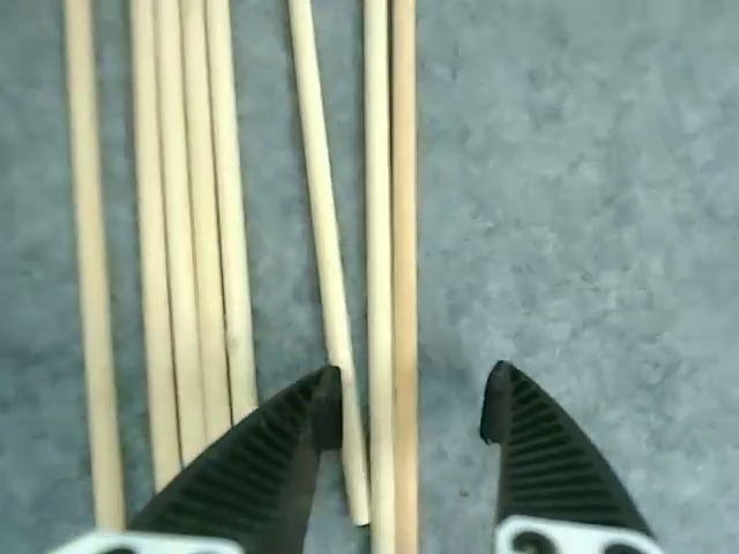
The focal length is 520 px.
Estimate the camera's range to the loose chopsticks at <221, 231>. 5.6 inches
Estimate the camera's range to point <150, 398>. 5.4 inches
Estimate the camera's range to the grey bench at <577, 173>. 6.1 inches
Estimate the camera's range to point <30, 424>. 5.3 inches
Estimate the camera's range to point <473, 206>. 6.0 inches
Estimate the camera's range to point <312, 271>. 5.7 inches
depth from camera for point <717, 502> 5.9 inches
